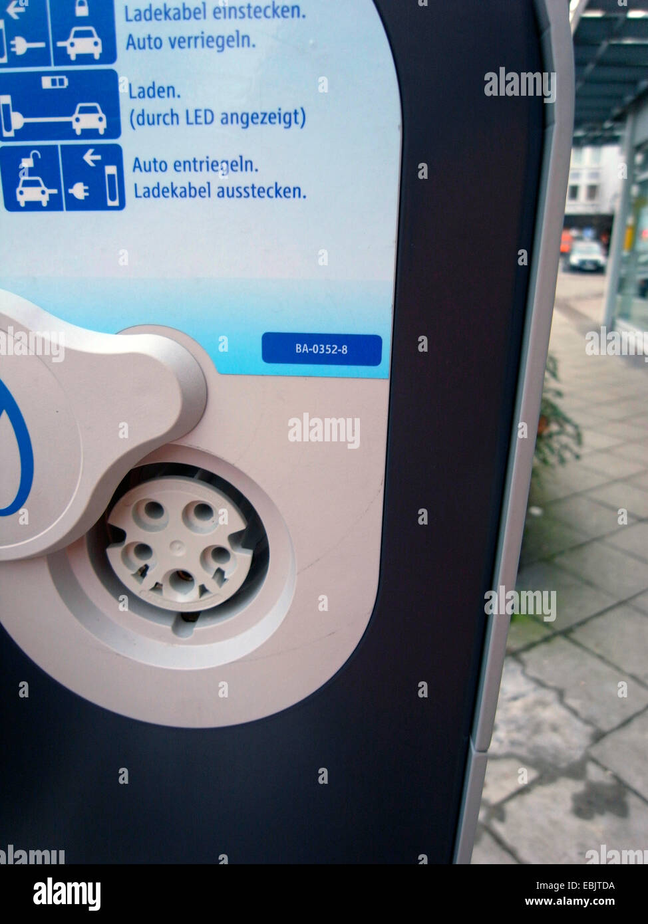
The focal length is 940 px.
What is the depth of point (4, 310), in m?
0.312
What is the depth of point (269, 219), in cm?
30.4
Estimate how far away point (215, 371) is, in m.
0.320
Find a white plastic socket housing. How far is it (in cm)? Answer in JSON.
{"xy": [178, 544], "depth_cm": 35.4}
